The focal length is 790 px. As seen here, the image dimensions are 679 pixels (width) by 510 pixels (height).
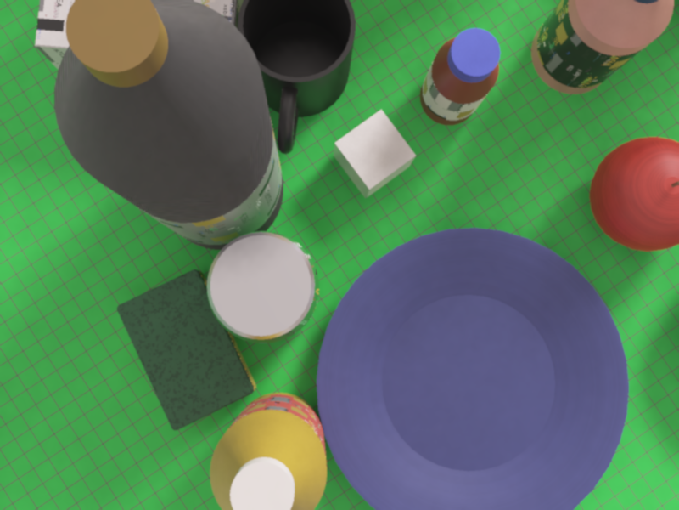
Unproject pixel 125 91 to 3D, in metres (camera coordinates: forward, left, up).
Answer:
(0.273, 0.074, 0.056)

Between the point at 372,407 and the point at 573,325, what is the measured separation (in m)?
0.152

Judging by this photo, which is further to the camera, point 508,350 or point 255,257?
point 508,350

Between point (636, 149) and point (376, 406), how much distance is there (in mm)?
245

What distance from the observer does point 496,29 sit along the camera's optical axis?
0.581m

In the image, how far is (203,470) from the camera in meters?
0.548

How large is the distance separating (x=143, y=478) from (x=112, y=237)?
169 millimetres

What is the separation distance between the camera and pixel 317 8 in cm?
54.4

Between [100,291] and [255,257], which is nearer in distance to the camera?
[255,257]

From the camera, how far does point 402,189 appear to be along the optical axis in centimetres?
56.9

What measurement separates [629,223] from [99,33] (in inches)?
14.78

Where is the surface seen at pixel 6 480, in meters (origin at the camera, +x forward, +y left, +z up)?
(0.543, 0.229, -0.155)

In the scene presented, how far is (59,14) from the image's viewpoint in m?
0.497

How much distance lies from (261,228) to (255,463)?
0.199 metres

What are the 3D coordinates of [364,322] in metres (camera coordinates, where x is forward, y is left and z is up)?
(0.547, -0.017, -0.047)

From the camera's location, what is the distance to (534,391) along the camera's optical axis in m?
0.556

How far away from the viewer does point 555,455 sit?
0.547 meters

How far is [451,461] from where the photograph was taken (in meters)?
0.550

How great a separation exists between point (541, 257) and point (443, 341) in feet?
0.295

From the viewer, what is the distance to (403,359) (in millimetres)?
555
